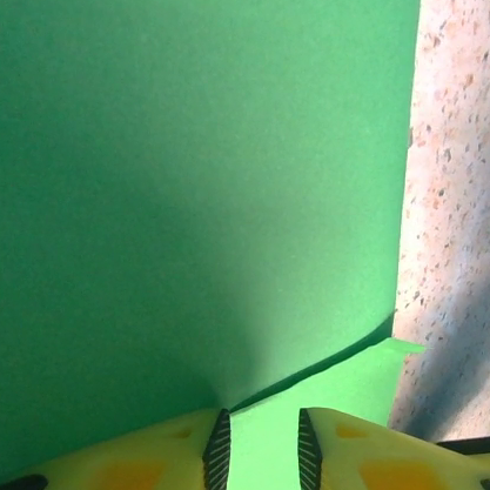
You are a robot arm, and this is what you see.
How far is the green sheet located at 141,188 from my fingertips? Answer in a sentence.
I'd put it at 56 millimeters.

